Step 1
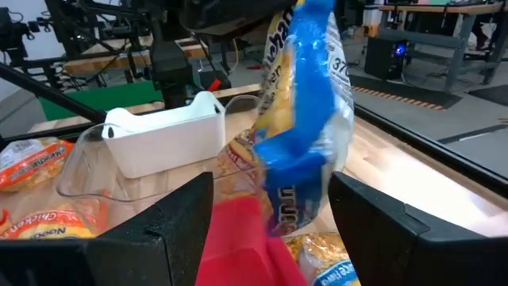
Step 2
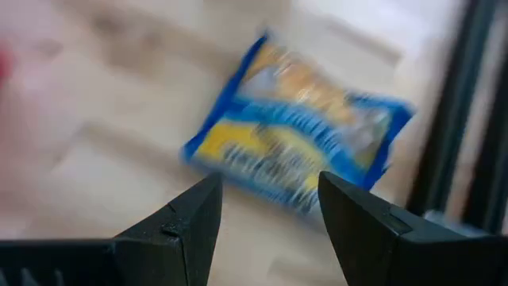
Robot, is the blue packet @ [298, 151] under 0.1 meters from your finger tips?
yes

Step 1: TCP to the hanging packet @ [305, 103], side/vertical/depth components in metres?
0.012 meters to the right, 0.033 meters up, 0.012 meters forward

